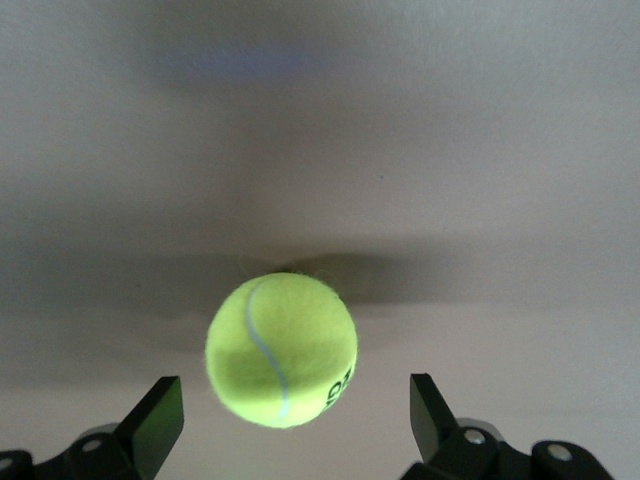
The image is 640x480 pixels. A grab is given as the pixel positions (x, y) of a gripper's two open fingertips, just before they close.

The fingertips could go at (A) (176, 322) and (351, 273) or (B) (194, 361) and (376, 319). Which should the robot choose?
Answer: B

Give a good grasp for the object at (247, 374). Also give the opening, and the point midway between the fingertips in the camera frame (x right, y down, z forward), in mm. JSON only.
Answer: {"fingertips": [[185, 325], [380, 346]], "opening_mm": 89, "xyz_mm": [-17, 43, 177]}

